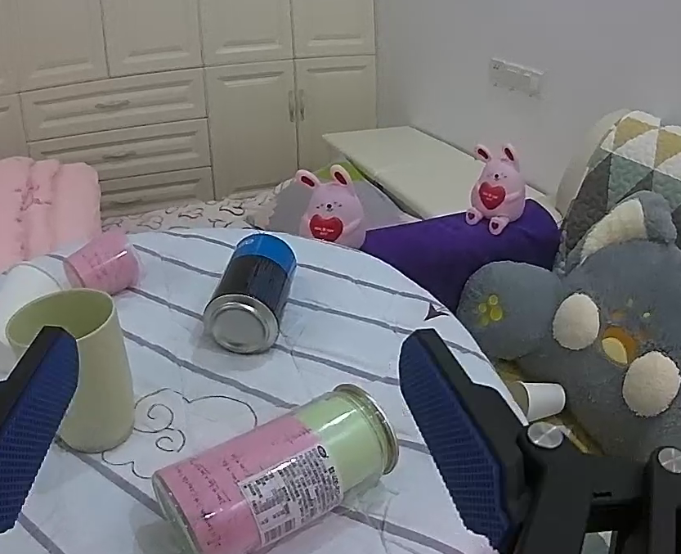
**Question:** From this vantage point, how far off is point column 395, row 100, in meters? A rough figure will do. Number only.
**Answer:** 2.1

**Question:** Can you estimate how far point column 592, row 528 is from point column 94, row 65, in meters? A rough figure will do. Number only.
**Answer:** 2.1

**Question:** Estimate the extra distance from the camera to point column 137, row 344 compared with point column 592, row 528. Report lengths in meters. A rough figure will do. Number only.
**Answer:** 0.4

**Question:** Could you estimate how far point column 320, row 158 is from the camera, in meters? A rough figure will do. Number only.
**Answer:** 2.3

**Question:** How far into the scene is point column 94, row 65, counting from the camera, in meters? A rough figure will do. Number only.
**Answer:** 1.7

